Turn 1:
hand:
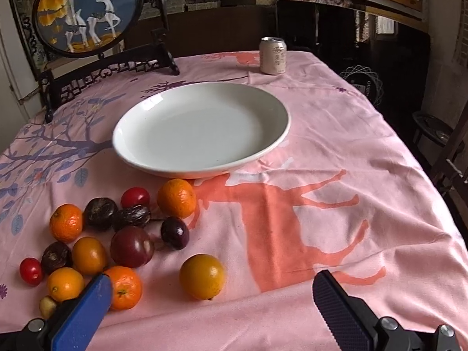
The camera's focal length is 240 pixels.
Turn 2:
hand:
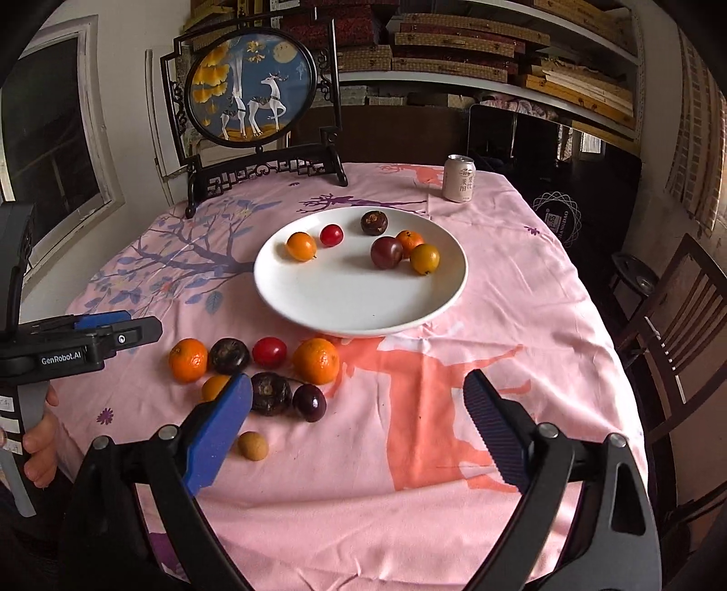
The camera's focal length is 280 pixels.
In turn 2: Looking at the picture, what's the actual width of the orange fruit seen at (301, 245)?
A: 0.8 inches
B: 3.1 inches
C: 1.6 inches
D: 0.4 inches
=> C: 1.6 inches
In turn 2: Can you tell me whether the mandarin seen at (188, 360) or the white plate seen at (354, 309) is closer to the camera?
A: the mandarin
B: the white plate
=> A: the mandarin
